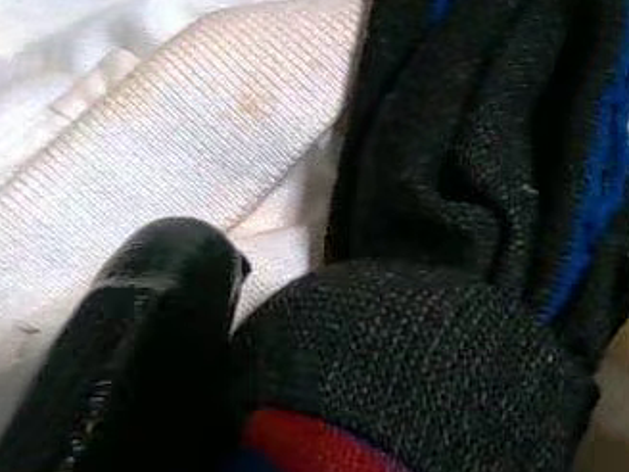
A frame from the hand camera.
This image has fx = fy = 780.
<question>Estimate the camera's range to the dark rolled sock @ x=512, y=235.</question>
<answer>~3.4 in.</answer>
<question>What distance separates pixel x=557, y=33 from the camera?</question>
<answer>~3.7 in.</answer>
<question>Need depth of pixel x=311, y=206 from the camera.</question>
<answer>~4.7 in.</answer>
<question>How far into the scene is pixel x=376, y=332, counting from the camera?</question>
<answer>~2.9 in.</answer>
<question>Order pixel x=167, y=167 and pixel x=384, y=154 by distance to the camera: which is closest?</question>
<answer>Pixel x=384, y=154.</answer>
